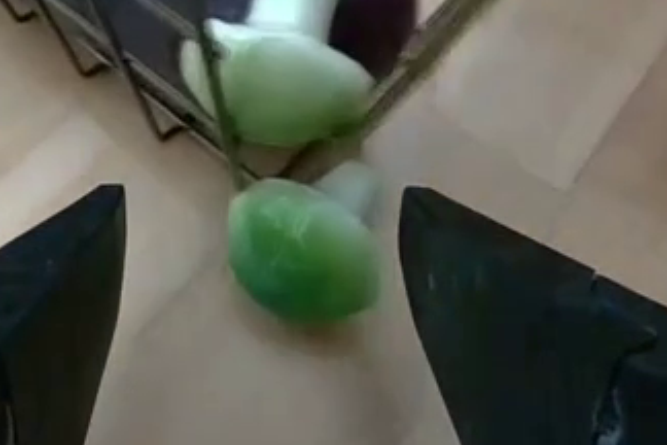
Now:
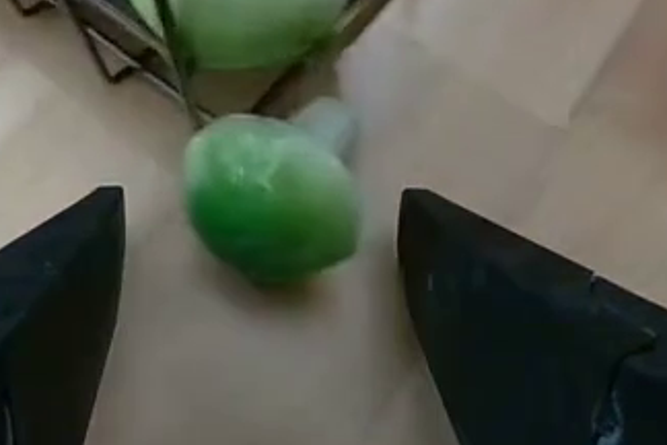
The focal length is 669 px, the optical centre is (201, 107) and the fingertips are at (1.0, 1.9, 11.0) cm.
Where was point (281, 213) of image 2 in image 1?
[310, 265]
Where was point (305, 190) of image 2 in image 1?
[331, 246]
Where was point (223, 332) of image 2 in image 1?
[253, 364]
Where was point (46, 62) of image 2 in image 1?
[104, 118]
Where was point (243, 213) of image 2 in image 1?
[278, 263]
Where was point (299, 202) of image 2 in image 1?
[326, 257]
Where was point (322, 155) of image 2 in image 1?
[346, 217]
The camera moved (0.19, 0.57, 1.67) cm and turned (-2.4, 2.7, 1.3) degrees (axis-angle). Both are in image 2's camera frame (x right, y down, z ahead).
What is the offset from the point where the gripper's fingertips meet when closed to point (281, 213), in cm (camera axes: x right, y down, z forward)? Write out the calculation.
In image 1: (310, 265)
Lens distortion: small
With the camera's turn undone = (310, 265) rotated by (2.4, -2.7, -1.3) degrees = (280, 233)
Parallax in y = 233 − 213 = 20 px
Pixels from centre = 233 − 107 = 126 px
Depth = (focal length × move down − pixels from centre × move ahead) / parallax = (669 × 0.57 − 126 × 1.67) / 20 = (381.33 − 210.42) / 20 = 170.91 / 20 = 8.5 cm
Right of the camera = (x − centre x) × depth / focal length = (281 − 201) × 8.5 / 669 = 1.0 cm
Down from the camera = (y − centre y) × depth / focal length = (213 − 107) × 8.5 / 669 = 1.3 cm
Offset = (right, down, depth) − fingertips = (1.0, 1.3, 8.5) − (1.0, 1.9, 11.0) = (0.0, -0.6, -2.5) cm
Would closing now pinch that exact spot? maybe
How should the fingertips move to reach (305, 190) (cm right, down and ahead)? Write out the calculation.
In image 1: (331, 246)
Lens distortion: small
With the camera's turn undone = (331, 246) rotated by (2.4, -2.7, -1.3) degrees = (300, 213)
Parallax in y = 213 − 190 = 23 px
Pixels from centre = 213 − 107 = 106 px
Depth = (focal length × move down − pixels from centre × move ahead) / parallax = (669 × 0.57 − 106 × 1.67) / 23 = (381.33 − 177.02) / 23 = 204.31 / 23 = 8.9 cm
Right of the camera = (x − centre x) × depth / focal length = (305 − 201) × 8.9 / 669 = 1.4 cm
Down from the camera = (y − centre y) × depth / focal length = (190 − 107) × 8.9 / 669 = 1.1 cm
Offset = (right, down, depth) − fingertips = (1.4, 1.1, 8.9) − (1.0, 1.9, 11.0) = (0.4, -0.8, -2.1) cm
Would closing now pinch that exact spot? maybe
